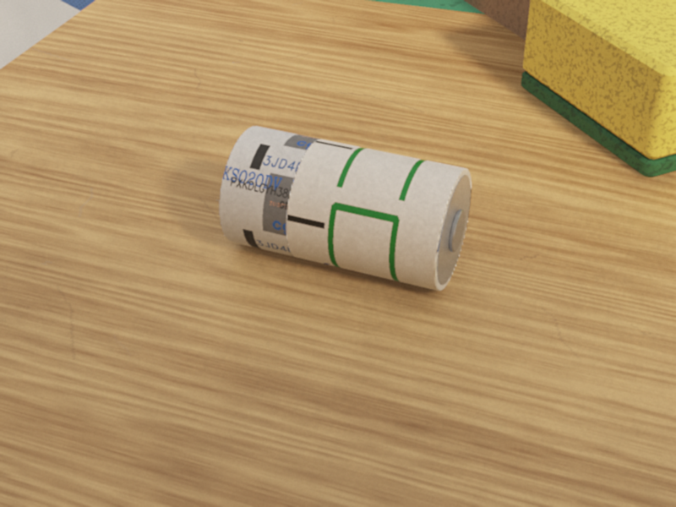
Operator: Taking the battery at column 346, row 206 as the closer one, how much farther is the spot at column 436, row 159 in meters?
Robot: 0.071 m.
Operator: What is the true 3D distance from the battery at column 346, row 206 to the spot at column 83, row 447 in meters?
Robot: Close to 0.089 m.
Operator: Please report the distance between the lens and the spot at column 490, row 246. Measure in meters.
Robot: 0.318 m, roughly.
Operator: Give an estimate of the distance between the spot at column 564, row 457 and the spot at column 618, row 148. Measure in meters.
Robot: 0.137 m
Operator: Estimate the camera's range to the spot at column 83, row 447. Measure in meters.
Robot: Estimated at 0.252 m.
